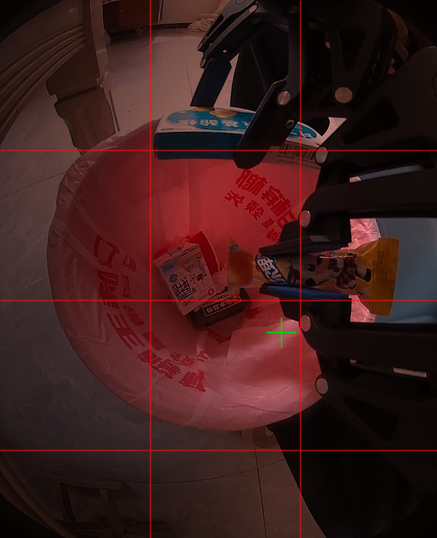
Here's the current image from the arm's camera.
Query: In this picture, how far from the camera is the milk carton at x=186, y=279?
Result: About 290 millimetres.
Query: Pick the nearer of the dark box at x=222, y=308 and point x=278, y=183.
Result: Point x=278, y=183.
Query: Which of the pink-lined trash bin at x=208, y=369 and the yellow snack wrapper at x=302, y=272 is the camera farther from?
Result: The pink-lined trash bin.
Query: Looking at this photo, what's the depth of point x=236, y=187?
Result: About 251 millimetres.
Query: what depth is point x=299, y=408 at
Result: About 102 millimetres.
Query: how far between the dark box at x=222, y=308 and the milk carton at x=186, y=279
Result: About 91 millimetres.
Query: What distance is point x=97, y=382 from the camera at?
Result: About 316 millimetres.
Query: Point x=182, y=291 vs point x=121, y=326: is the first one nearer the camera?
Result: No.
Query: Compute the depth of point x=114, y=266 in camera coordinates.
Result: About 177 millimetres.
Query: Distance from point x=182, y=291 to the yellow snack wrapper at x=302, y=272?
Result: About 211 millimetres.
